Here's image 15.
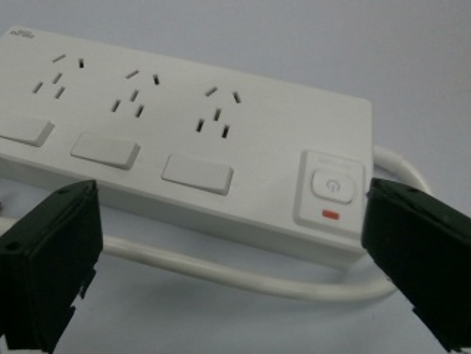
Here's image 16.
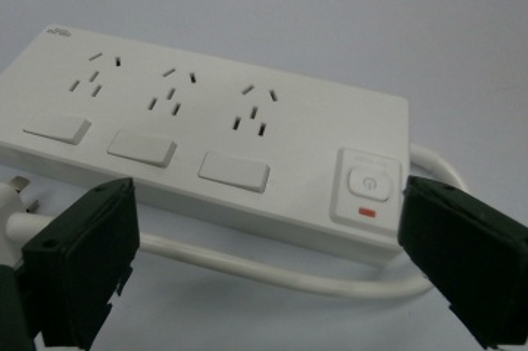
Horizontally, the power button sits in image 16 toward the right.
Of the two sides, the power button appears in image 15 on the right.
